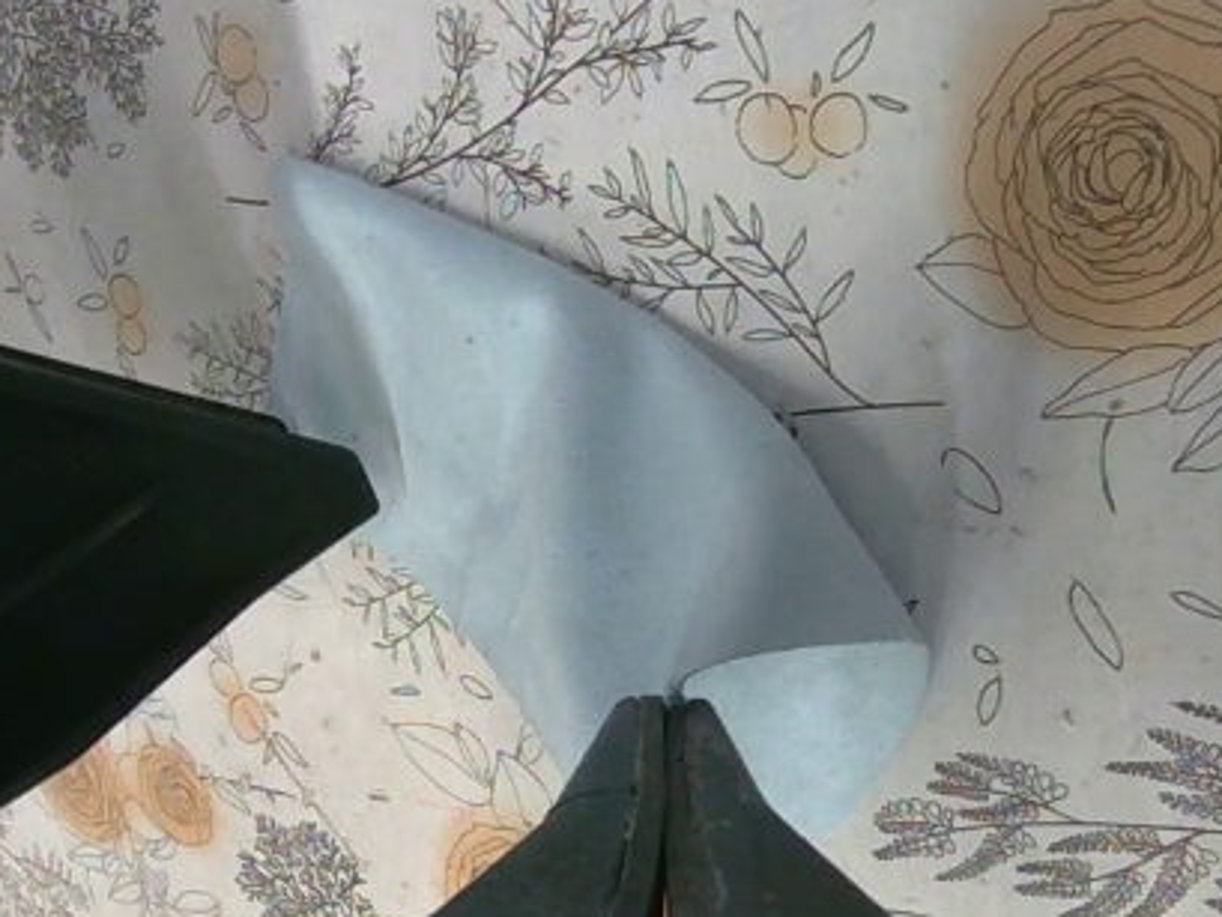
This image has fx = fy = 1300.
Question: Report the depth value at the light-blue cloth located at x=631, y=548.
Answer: 19.1cm

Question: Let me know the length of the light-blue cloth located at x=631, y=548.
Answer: 13.6cm

